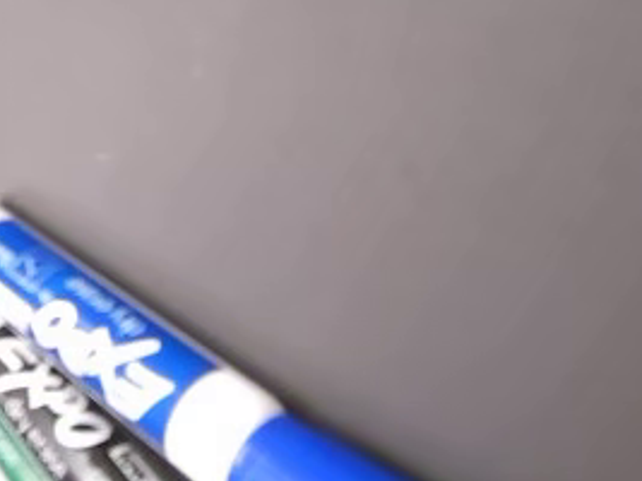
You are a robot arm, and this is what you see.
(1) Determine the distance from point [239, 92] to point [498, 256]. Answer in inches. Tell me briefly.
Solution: Looks like 1.6 inches.
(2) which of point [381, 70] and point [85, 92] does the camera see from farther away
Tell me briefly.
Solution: It would be point [85, 92].
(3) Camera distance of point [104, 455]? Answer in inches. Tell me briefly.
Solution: 5.6 inches.
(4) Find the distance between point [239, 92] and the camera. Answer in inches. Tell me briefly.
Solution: 4.4 inches.
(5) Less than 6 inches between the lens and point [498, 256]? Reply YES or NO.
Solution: YES
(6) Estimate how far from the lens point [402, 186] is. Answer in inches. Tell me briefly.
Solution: Estimated at 3.9 inches.
